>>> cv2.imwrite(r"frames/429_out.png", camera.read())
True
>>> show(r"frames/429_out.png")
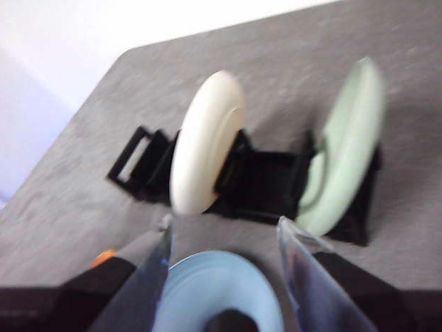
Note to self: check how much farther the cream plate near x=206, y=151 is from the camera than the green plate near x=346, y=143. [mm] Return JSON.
{"answer_mm": 109}
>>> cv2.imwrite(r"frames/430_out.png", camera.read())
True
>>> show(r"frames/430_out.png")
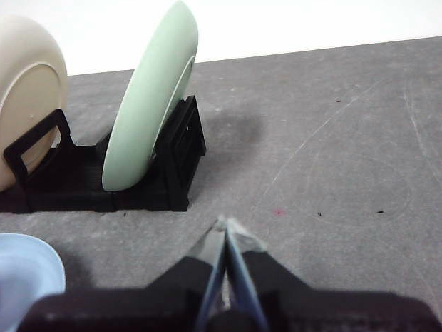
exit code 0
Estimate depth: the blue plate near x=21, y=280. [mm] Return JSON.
{"answer_mm": 278}
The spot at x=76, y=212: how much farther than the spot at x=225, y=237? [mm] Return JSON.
{"answer_mm": 241}
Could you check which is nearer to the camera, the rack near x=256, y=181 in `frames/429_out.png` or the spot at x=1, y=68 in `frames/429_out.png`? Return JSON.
{"answer": "rack near x=256, y=181 in `frames/429_out.png`"}
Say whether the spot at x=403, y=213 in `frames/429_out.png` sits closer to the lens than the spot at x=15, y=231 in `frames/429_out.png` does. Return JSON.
{"answer": true}
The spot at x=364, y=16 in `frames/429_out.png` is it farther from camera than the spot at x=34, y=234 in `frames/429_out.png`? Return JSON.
{"answer": false}
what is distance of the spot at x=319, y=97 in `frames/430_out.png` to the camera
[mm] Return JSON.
{"answer_mm": 501}
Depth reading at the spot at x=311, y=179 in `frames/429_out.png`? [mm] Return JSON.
{"answer_mm": 425}
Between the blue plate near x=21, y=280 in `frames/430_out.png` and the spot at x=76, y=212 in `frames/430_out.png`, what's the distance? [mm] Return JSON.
{"answer_mm": 89}
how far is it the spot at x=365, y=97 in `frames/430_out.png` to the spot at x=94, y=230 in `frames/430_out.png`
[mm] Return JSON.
{"answer_mm": 406}
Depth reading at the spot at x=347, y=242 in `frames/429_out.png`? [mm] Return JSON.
{"answer_mm": 370}
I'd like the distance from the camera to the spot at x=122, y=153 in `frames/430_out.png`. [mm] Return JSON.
{"answer_mm": 251}
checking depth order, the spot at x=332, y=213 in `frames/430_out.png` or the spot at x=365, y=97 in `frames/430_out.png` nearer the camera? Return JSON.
{"answer": "spot at x=332, y=213 in `frames/430_out.png`"}
